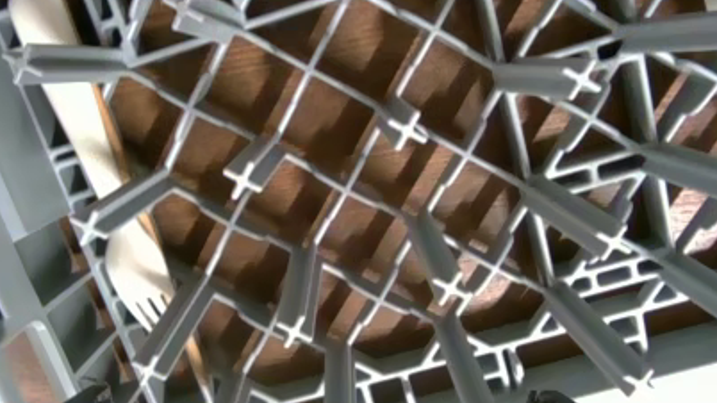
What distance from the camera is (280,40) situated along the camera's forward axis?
0.836ft

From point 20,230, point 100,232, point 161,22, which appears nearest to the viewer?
point 100,232

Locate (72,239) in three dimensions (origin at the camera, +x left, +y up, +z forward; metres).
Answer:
(0.137, -0.018, 0.269)

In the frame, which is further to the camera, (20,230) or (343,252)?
(343,252)

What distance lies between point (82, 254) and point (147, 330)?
1.93 inches

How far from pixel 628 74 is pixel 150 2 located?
0.20 m

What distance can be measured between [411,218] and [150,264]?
11.6 centimetres

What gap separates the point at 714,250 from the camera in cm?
28.6

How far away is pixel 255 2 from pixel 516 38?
4.52 inches

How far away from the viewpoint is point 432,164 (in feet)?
0.90

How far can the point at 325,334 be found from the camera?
29.1 cm

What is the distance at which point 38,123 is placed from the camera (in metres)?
0.25

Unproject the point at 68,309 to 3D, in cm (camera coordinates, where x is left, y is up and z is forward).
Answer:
(12.9, -4.8, 24.9)

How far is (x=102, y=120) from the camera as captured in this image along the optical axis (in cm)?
23.8

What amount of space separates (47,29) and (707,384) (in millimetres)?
328

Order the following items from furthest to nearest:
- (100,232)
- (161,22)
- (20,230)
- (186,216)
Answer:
(186,216) > (161,22) > (20,230) > (100,232)

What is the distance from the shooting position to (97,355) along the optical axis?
0.822ft

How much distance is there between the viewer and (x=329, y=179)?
25.7 centimetres

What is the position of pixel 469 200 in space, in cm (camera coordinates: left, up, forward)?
(-5.2, 0.0, 27.9)

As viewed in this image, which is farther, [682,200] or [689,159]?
[682,200]

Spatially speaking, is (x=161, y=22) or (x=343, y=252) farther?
(x=343, y=252)

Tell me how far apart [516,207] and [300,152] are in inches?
3.99

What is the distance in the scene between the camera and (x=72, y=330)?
24.9 cm
